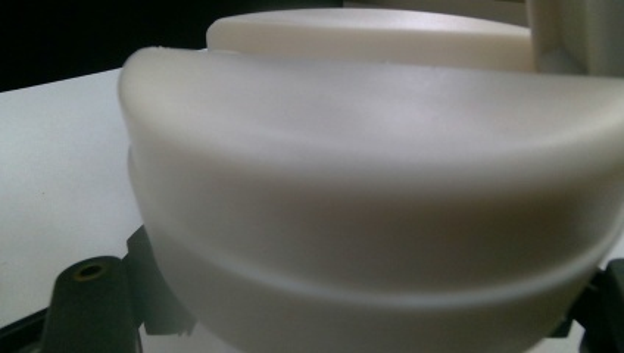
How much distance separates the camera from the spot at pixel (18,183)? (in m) 0.209 metres
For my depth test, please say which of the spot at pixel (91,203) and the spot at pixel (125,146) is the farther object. the spot at pixel (125,146)
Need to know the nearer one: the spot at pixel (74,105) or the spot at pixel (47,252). the spot at pixel (47,252)
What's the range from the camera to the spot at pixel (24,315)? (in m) 0.136 metres
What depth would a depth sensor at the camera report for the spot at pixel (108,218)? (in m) 0.186 metres
